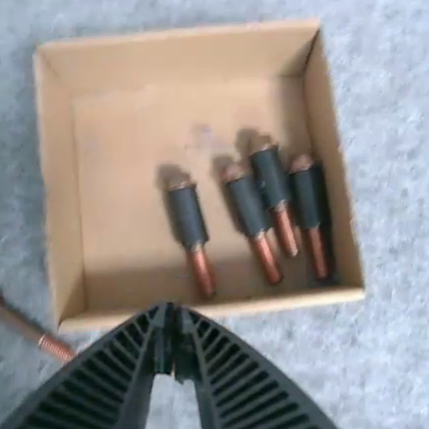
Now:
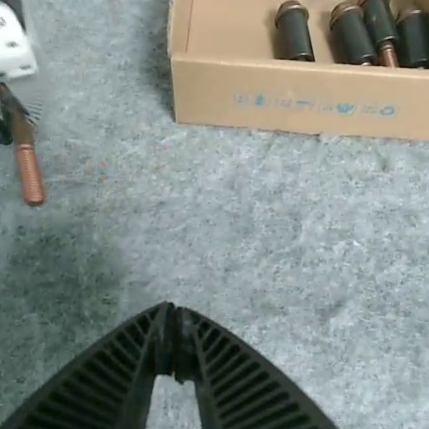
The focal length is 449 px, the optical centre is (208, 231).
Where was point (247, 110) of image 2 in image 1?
hidden
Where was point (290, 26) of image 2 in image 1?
[181, 205]
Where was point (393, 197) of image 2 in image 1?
[299, 365]
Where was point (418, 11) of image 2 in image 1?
[310, 166]
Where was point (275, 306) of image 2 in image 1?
out of view
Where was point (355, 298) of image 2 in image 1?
out of view
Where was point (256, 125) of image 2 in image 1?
hidden
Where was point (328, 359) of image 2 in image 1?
out of view
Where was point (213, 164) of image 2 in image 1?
hidden
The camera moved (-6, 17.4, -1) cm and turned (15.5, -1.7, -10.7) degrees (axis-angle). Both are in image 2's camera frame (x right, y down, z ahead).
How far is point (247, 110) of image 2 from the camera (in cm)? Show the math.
Same point in image 1: hidden, so can't triangulate
Depth by eye ≈ 23.7 cm
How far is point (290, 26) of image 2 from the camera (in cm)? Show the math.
Same point in image 1: (181, 205)
Lens distortion: small
Corrected for the turn = (181, 205) rotated by (-15.5, 1.7, 10.7) degrees = (188, 324)
Shift in y = 324 - 26 = 298 px
Pixels from centre = 324 - 231 = 93 px
Depth = (focal length * move down - pixels from centre * move ahead) / shift = (449 * 17.4 - 93 * (-1)) / 298 = (7812.6 - (-93)) / 298 = 7905.6 / 298 = 26.5 cm
